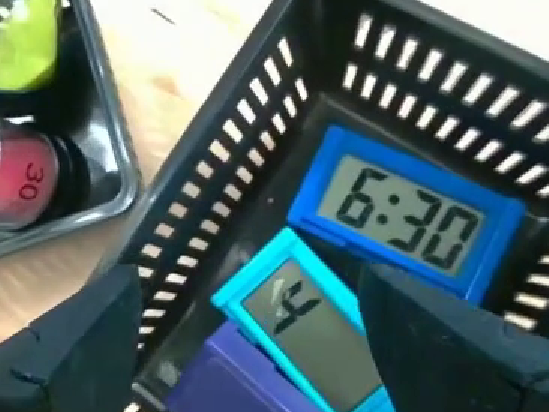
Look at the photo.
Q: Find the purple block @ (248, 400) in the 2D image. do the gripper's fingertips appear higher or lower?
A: The gripper's fingertips are higher in the 2D image.
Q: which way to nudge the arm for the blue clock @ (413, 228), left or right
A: For the blue clock @ (413, 228), it's right.
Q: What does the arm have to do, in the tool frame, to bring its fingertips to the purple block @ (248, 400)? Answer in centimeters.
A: Go 0.1 centimeters left, 4.6 centimeters down and 1.2 centimeters forward.
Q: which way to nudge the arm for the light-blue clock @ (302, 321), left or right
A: For the light-blue clock @ (302, 321), it's right.
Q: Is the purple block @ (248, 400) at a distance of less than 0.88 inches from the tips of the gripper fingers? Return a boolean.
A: False
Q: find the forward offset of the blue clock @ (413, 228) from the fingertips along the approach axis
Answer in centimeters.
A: 3.9 centimeters or so.
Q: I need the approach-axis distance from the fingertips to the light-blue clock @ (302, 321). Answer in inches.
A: It's 1.2 inches.
